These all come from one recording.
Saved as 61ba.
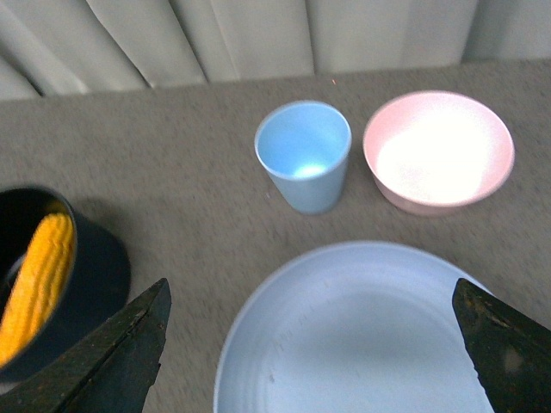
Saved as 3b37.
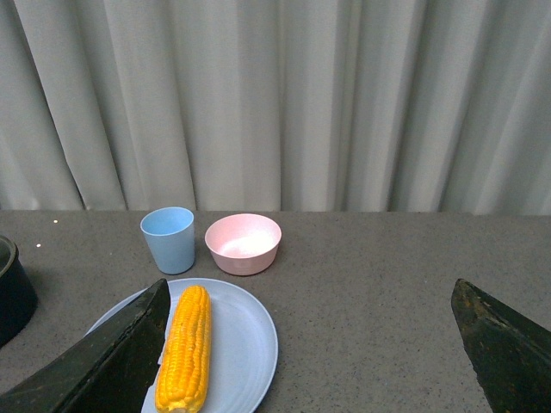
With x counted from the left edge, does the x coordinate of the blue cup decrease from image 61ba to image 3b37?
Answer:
Yes
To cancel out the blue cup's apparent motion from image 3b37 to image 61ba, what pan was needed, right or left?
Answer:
Right
